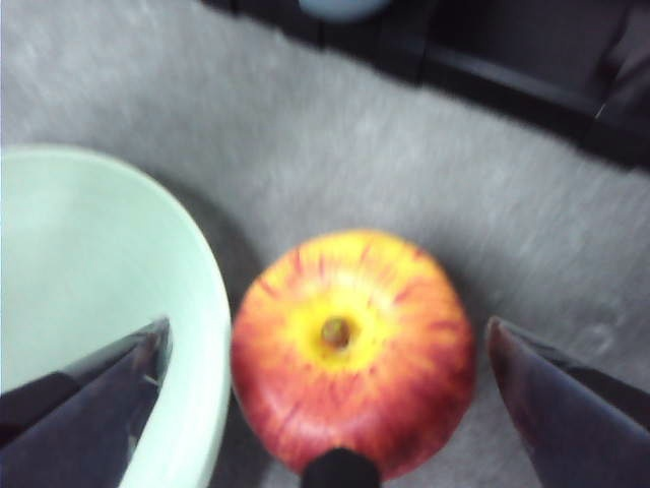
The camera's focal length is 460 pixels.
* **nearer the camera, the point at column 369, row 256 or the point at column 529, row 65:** point at column 369, row 256
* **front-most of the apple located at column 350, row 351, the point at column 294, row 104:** apple located at column 350, row 351
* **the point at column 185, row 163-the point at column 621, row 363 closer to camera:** point at column 621, row 363
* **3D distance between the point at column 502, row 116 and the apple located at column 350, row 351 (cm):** 14.8
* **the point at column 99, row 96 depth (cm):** 24.0
